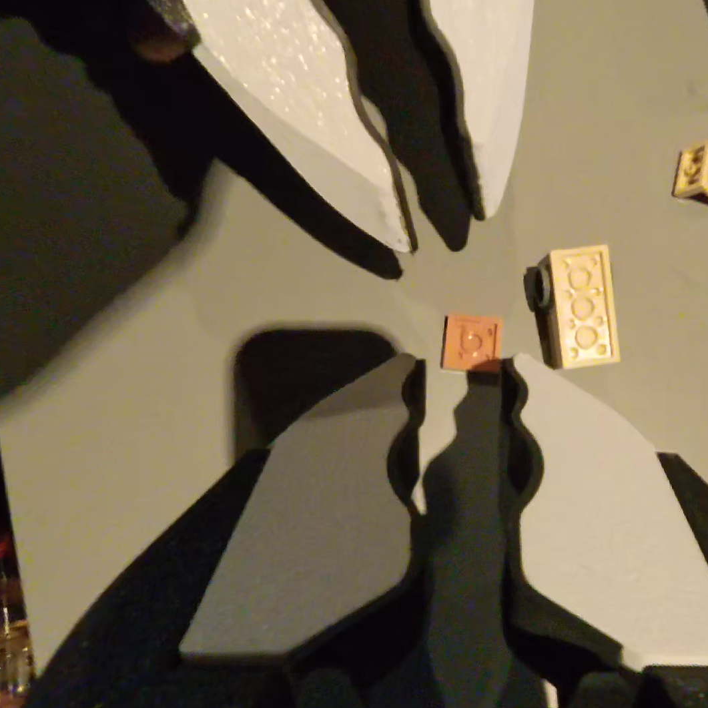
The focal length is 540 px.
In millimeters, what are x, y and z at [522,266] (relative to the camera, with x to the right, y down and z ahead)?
(54, -26, 160)

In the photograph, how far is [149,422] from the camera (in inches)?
6.51

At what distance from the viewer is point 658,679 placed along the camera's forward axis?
0.172ft

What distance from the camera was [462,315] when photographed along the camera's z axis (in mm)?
155

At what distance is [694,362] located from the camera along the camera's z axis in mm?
146

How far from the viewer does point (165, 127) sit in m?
0.186

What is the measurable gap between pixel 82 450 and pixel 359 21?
0.156m

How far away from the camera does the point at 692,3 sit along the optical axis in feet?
0.565

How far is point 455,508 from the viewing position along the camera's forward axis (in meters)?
0.147

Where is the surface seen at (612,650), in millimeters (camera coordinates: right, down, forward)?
(31, 36, 56)

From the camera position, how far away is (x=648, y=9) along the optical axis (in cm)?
17.4

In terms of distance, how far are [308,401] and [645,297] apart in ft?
0.349

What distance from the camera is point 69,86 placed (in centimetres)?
19.3

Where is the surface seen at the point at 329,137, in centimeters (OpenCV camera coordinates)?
(-0.3, -4.3, 11.7)
